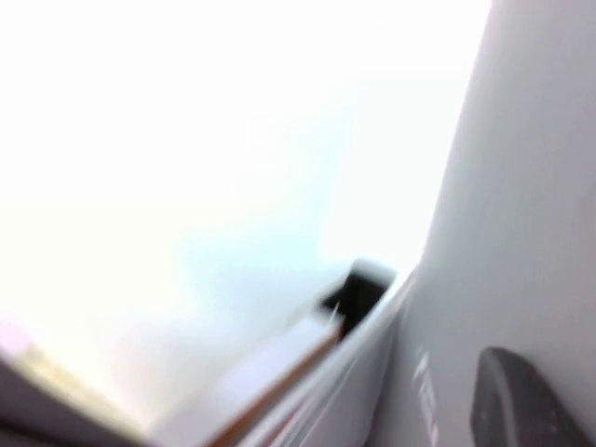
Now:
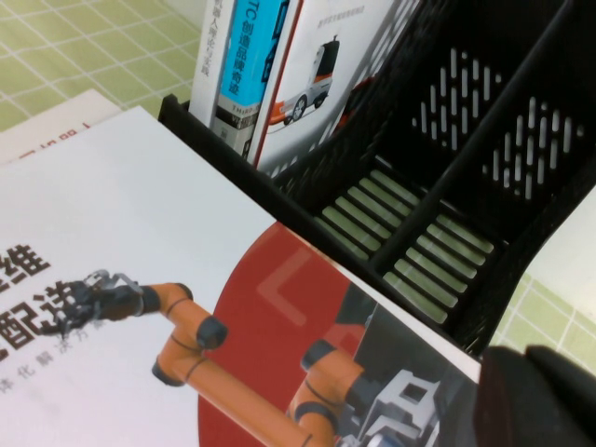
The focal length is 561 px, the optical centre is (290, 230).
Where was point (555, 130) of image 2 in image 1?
out of view
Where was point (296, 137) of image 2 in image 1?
out of view
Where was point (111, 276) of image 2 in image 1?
out of view
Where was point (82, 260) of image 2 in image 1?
out of view
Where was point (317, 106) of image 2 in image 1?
out of view
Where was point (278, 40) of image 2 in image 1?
out of view
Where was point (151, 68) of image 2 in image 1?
out of view
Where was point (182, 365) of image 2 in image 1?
out of view
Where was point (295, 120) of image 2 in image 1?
out of view
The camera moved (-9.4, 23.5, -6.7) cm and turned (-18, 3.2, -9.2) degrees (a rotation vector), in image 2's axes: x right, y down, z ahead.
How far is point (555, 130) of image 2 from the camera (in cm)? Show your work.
Match in image 1: out of view, so can't triangulate
Estimated depth ≈ 45.7 cm
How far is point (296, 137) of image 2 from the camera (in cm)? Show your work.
Match in image 1: out of view, so can't triangulate
Estimated depth ≈ 43.2 cm
